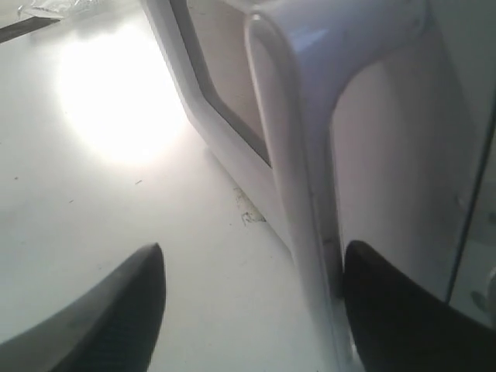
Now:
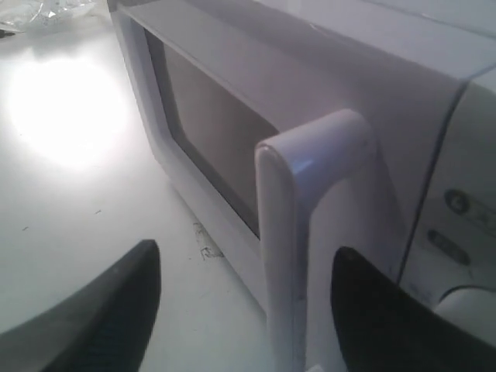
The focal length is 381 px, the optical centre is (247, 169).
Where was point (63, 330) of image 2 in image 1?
on the gripper
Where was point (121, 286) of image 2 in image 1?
on the gripper
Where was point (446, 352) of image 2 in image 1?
on the gripper
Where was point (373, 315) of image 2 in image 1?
on the gripper
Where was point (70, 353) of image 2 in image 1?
on the gripper
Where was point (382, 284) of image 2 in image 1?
on the gripper
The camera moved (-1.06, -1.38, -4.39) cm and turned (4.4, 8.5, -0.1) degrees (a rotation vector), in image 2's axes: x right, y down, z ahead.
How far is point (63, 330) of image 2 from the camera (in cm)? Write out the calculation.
Match in image 1: it moves with the camera, so can't triangulate
Estimated depth ≈ 7.0 cm
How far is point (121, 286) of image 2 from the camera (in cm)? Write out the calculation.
Match in image 1: it moves with the camera, so can't triangulate
Estimated depth ≈ 8.7 cm
